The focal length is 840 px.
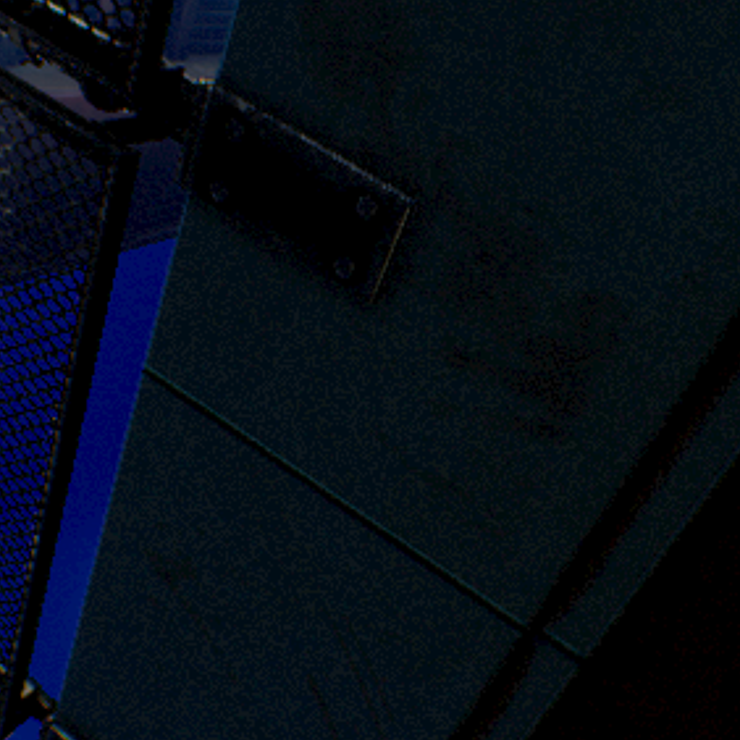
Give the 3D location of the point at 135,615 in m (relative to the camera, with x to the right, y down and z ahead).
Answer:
(-0.75, 0.81, 2.80)

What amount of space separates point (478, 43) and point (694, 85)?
0.42m

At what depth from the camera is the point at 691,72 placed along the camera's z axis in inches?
57.9

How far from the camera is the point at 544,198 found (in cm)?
168

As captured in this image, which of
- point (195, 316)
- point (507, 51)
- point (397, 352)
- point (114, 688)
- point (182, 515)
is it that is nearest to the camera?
point (507, 51)

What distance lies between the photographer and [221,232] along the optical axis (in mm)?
2102

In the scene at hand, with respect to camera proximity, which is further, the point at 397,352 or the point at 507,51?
the point at 397,352

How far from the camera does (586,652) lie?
202cm

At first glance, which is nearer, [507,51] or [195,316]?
[507,51]

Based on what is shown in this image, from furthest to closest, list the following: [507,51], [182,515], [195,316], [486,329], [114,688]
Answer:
[114,688], [182,515], [195,316], [486,329], [507,51]

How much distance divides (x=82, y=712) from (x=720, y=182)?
285 centimetres

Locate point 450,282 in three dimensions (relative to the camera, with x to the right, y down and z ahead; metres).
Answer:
(0.18, -0.19, 1.84)

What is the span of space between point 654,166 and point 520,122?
28 cm

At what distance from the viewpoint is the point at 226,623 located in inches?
102

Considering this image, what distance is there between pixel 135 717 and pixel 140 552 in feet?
2.41

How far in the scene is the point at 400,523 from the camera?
2.13 m

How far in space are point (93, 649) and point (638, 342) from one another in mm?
2239

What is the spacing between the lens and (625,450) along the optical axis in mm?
1767

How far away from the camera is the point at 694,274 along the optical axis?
1580 millimetres

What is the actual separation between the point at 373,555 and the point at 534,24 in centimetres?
134

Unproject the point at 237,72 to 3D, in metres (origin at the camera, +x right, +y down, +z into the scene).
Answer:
(-0.29, -0.67, 1.93)

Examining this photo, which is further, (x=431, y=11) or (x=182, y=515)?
(x=182, y=515)

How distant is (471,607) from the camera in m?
2.11
